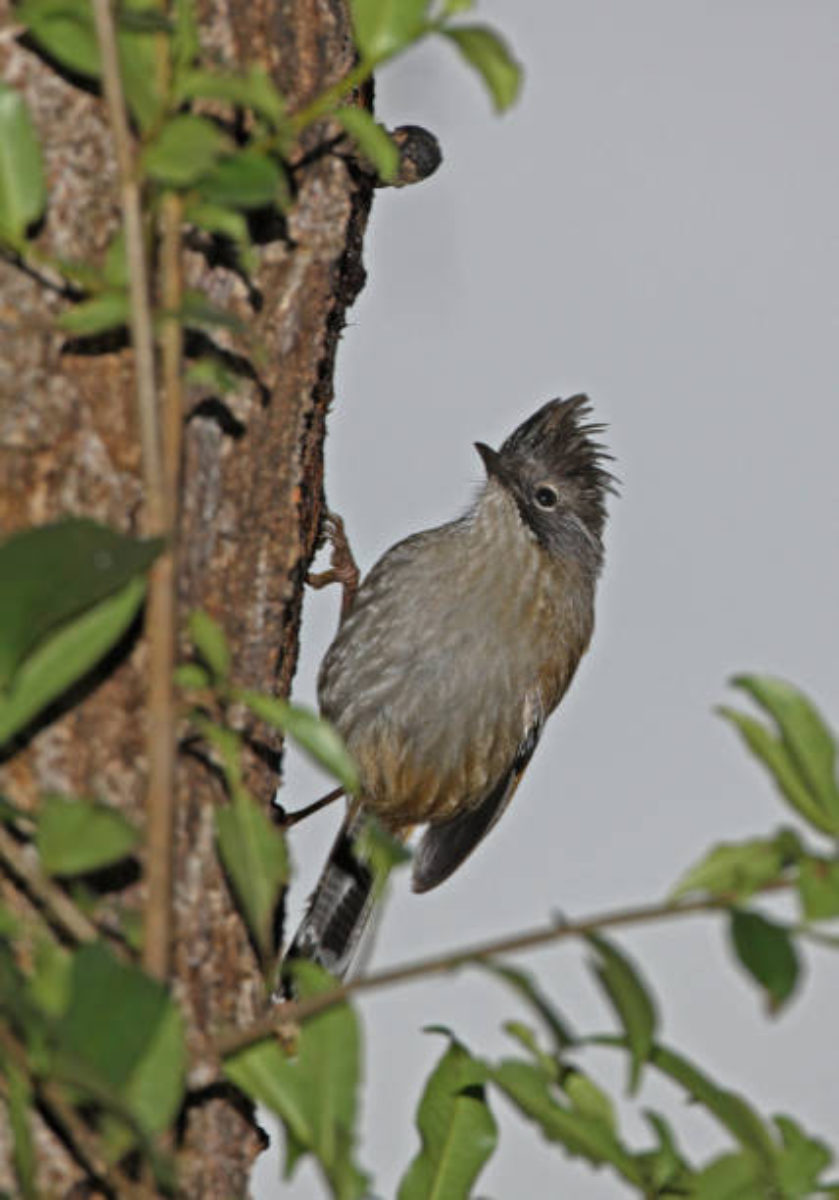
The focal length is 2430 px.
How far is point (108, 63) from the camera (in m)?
0.487
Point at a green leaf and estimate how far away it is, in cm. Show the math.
Pixel: (312, 1087)
Opposite edges: (296, 963), (338, 1199)
Apparent size = sqrt((338 - 296)^2 + (1199 - 963)^2) = 240 px
True size ≈ 4.8 cm
Distance = focal length * true size / apparent size = 2430 * 4.8 / 240 = 48.6 cm
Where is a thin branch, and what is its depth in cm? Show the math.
Pixel: (167, 610)
Opposite edges: (161, 975), (173, 199)
Apparent size = sqrt((173 - 161)^2 + (975 - 199)^2) = 776 px
True size ≈ 15.8 cm
Distance = focal length * true size / apparent size = 2430 * 15.8 / 776 = 49.5 cm
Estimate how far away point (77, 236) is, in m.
0.577
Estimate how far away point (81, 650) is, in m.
0.480
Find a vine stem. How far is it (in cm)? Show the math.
Pixel: (463, 961)
Opposite edges: (216, 1040), (785, 879)
Apparent size = sqrt((785 - 216)^2 + (1040 - 879)^2) = 591 px
True size ≈ 11.8 cm
Distance = focal length * true size / apparent size = 2430 * 11.8 / 591 = 48.5 cm
